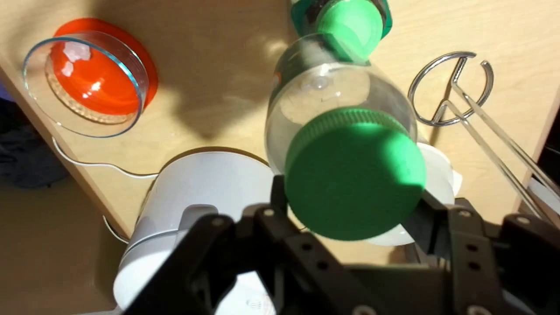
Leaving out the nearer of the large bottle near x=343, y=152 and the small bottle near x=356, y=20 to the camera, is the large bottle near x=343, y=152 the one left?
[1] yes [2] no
2

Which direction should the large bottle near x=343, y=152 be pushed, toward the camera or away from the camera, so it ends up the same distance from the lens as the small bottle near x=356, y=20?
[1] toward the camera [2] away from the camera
2

